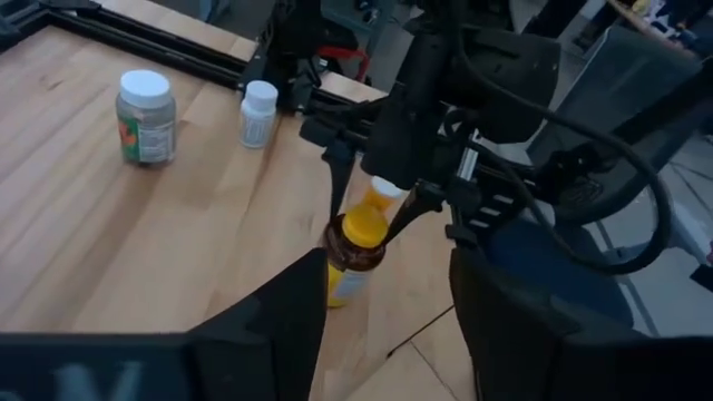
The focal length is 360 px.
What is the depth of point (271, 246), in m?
0.468
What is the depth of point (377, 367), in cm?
42.0
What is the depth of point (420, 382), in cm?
37.9
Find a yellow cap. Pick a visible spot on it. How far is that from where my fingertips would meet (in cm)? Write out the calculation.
Where the fingertips would meet: at (392, 266), depth ≈ 11.0 cm
Yellow cap: at (364, 224), depth ≈ 36.6 cm
Ahead = object depth - fingertip depth = 36.6 - 11.0 = 25.6 cm
Right of the fingertips ≈ -0.4 cm
Down from the fingertips ≈ 0.2 cm
Distance = sqrt(ahead^2 + right^2 + down^2) = sqrt(25.6^2 + (-0.4)^2 + 0.2^2) = 25.6 cm
